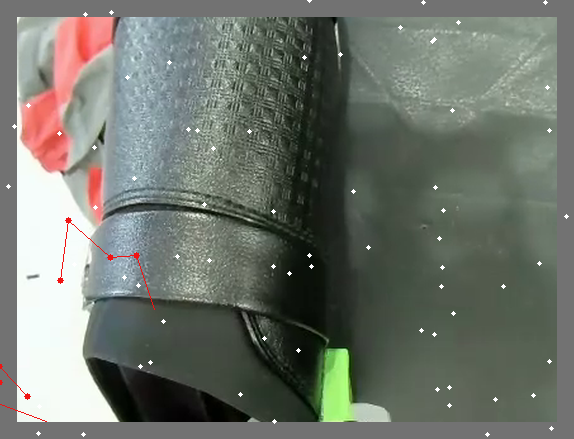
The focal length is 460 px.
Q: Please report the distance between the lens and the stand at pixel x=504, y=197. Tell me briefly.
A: Roughly 0.167 metres.
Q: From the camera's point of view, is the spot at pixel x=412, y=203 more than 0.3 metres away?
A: nope
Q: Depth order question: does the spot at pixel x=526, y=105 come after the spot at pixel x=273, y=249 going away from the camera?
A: yep
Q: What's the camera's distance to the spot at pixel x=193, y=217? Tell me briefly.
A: 0.103 metres, roughly.
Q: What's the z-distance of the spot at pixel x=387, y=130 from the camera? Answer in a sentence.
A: Its depth is about 0.176 metres.
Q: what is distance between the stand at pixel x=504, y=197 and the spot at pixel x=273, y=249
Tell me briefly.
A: Estimated: 0.108 metres.
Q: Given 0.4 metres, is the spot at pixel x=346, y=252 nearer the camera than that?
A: yep
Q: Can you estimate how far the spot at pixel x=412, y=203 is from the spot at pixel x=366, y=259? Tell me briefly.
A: Approximately 0.031 metres.
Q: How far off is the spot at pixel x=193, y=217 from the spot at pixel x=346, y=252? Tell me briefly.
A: Looks like 0.104 metres.
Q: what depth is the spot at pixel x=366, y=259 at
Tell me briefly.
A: 0.193 metres, roughly.
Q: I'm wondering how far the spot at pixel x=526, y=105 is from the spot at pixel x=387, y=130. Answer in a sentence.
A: That's roughly 0.056 metres.
